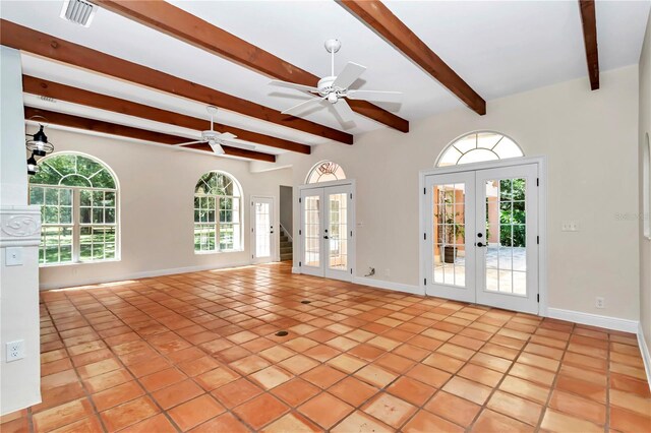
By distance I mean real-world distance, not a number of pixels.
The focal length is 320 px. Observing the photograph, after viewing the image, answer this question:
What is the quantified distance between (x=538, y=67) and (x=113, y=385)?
5.09m

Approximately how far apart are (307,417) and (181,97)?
11.9ft

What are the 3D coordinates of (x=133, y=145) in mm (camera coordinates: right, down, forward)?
(-4078, -1504, 6785)

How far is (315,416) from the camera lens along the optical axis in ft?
6.76

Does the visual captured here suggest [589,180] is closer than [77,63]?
No

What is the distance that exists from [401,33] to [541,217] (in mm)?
2986

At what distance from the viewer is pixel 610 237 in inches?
143

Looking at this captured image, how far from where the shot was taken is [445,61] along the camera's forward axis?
11.1 feet

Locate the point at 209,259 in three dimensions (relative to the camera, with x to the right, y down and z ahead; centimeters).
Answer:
(-293, 109, 802)

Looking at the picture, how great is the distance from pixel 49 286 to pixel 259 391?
225 inches

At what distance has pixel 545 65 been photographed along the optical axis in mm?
3502

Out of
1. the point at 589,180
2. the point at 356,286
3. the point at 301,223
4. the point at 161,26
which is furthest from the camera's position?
the point at 301,223

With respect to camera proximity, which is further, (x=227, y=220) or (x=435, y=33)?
(x=227, y=220)

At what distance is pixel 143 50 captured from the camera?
123 inches

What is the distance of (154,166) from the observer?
7.10 metres

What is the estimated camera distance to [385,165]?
578 centimetres

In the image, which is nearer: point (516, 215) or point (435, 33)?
point (435, 33)

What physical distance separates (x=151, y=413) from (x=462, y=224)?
4363mm

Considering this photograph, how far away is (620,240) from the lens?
3.57 metres

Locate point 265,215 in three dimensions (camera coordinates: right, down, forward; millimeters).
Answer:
(-1725, -15, 9250)

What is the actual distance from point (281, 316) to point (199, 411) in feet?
6.60

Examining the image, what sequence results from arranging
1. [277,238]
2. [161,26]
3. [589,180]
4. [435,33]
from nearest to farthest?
[161,26] → [435,33] → [589,180] → [277,238]

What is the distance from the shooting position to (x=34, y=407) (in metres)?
2.20
